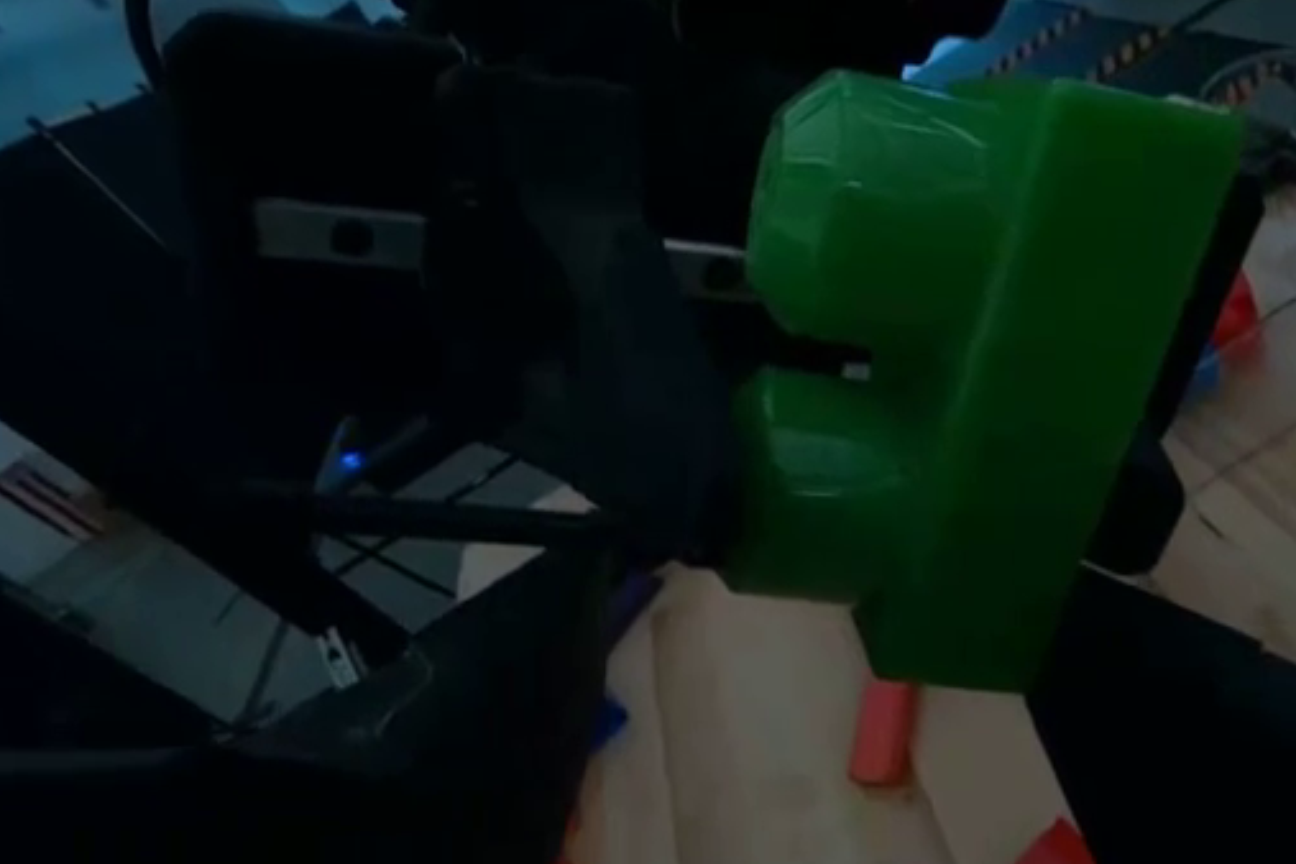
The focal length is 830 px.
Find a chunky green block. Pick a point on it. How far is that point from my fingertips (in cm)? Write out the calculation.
Where the fingertips would meet: at (815, 577), depth ≈ 10.9 cm
Chunky green block: at (987, 213), depth ≈ 7.5 cm
Ahead = object depth - fingertip depth = 7.5 - 10.9 = -3.4 cm
Right of the fingertips ≈ 1.2 cm
Down from the fingertips ≈ -3.9 cm
Straight-line distance = √(ahead² + right² + down²) = √((-3.4)² + 1.2² + (-3.9)²) = 5.3 cm
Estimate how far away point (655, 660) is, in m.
0.556
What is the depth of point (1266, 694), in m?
0.065
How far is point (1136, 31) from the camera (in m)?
2.731
